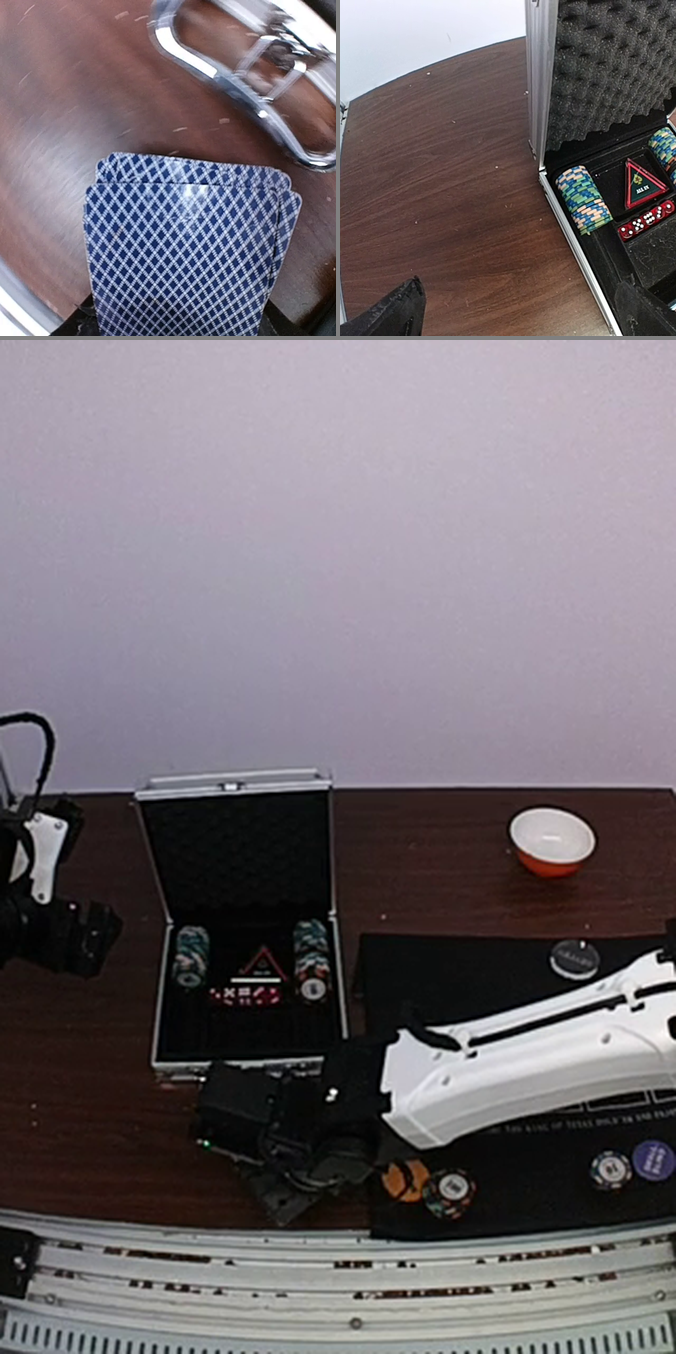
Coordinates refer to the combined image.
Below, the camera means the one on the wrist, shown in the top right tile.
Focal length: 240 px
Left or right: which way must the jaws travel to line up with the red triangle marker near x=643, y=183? Right
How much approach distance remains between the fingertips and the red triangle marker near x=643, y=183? About 177 mm
